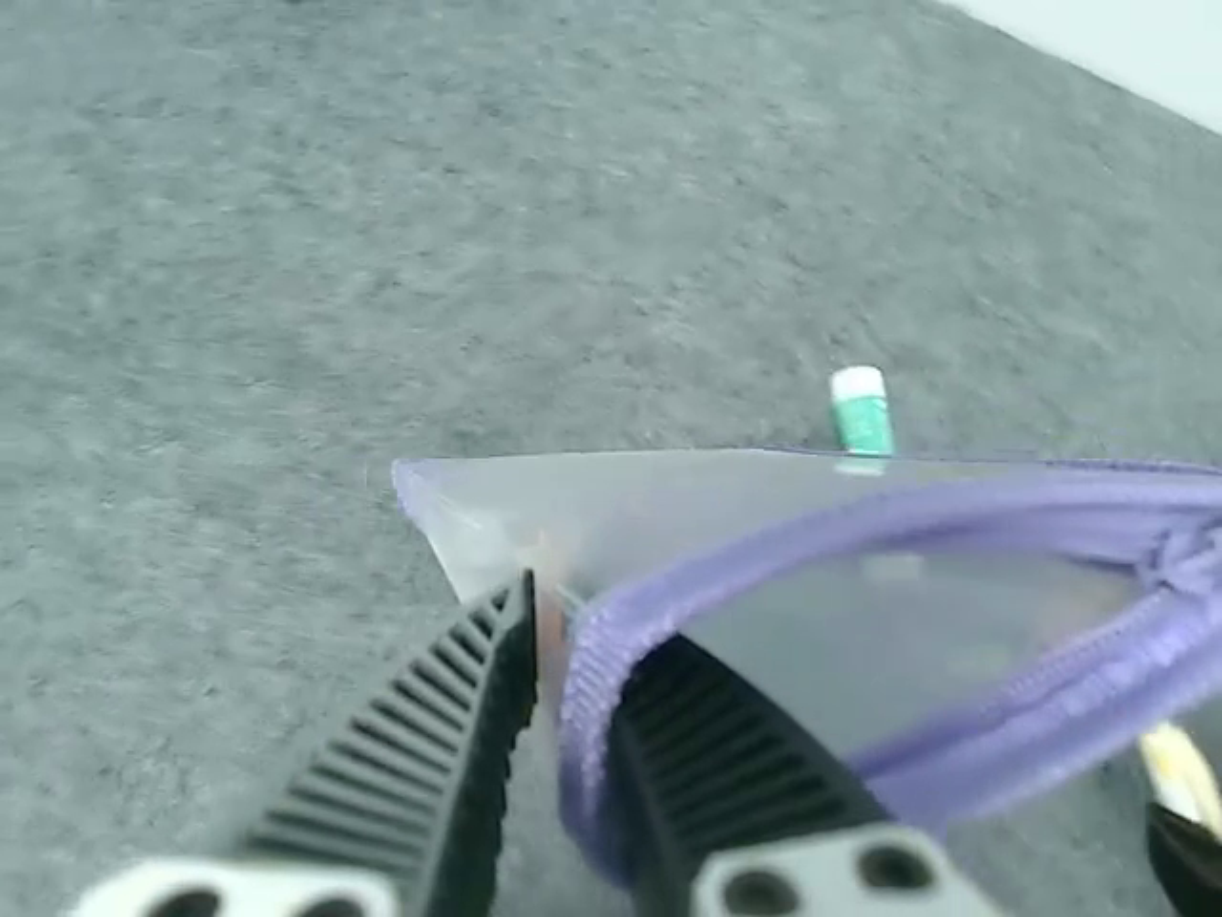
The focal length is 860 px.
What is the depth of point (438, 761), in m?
0.092
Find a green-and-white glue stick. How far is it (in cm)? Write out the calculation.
Pixel: (860, 409)
Endpoints: (853, 368), (868, 454)
Apparent size = √((868 - 853)² + (454 - 368)²) = 87 px
Real size ≈ 3.6 cm
Depth = focal length · real size / apparent size = 860 · 3.6 / 87 = 35.6 cm
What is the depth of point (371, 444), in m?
0.308
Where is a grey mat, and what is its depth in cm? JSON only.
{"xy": [289, 230], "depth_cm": 33.6}
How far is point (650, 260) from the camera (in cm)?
36.1
